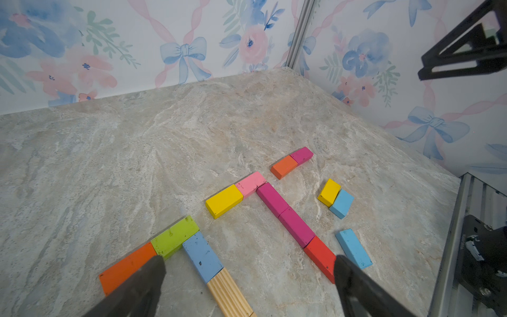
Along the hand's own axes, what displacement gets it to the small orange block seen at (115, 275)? left: 16.3 centimetres, down: 12.5 centimetres, forward: 7.1 centimetres
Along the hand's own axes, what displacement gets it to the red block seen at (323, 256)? right: 11.4 centimetres, down: 16.2 centimetres, forward: 12.1 centimetres
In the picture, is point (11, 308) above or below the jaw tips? below
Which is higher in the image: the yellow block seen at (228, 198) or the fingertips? the yellow block seen at (228, 198)
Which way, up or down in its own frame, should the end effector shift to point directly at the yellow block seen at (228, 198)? down
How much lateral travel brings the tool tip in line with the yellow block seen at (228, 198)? left: 3.8 centimetres
